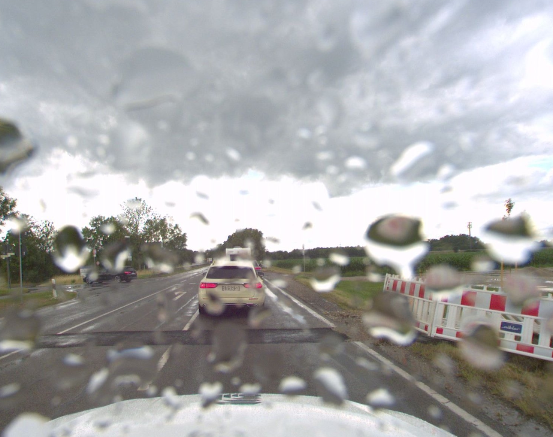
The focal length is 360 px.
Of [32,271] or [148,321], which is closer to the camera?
[148,321]

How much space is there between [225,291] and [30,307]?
8.71 m

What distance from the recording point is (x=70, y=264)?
59964mm

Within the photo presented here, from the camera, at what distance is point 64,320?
909 cm

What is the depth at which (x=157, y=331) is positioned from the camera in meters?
7.38

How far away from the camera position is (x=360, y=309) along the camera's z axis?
1118 centimetres

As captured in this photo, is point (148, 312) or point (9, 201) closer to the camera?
point (148, 312)

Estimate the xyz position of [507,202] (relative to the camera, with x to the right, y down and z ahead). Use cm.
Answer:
(826, -46, 1475)

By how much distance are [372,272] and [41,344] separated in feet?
117

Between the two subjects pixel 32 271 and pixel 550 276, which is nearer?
pixel 550 276

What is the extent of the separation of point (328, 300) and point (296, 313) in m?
4.14

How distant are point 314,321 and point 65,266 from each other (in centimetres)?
6392

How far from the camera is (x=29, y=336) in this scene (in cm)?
702

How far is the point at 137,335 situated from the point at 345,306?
22.2 ft

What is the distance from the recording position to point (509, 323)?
359 inches

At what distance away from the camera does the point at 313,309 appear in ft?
35.3

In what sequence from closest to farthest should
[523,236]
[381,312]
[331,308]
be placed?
[381,312]
[331,308]
[523,236]

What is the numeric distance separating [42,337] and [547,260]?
2040 inches

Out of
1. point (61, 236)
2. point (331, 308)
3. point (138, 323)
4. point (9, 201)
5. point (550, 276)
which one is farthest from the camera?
point (61, 236)

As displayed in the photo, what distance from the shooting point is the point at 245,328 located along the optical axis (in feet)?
25.4

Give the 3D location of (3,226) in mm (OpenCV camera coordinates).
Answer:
(-15886, 406, 19151)

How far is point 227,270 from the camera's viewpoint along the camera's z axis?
30.0 ft

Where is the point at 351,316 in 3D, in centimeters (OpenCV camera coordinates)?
(187, 252, 956)
